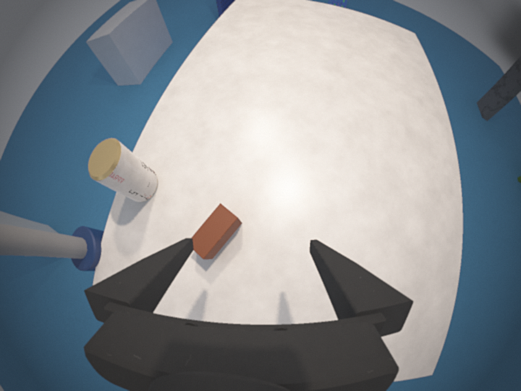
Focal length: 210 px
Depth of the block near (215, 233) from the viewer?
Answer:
approx. 0.275 m
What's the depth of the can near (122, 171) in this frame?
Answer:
approx. 0.247 m
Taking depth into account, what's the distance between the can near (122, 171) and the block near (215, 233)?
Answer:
approx. 0.157 m
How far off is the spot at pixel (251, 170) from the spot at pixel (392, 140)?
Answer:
approx. 0.289 m
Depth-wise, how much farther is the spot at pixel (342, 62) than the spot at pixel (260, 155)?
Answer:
approx. 0.069 m
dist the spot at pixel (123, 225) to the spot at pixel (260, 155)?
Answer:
approx. 0.283 m
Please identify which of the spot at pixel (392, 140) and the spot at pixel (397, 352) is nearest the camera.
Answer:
the spot at pixel (397, 352)
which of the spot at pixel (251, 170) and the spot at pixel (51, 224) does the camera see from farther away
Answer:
the spot at pixel (51, 224)
